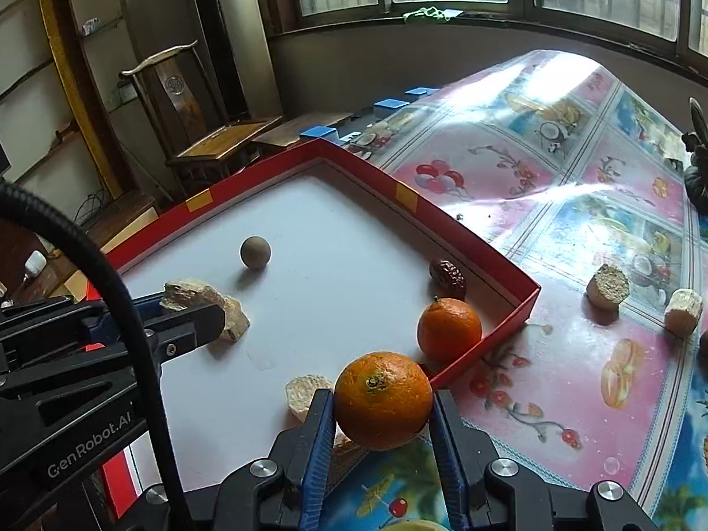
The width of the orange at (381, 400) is 33 millimeters.
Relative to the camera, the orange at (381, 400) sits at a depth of 108 millimeters.
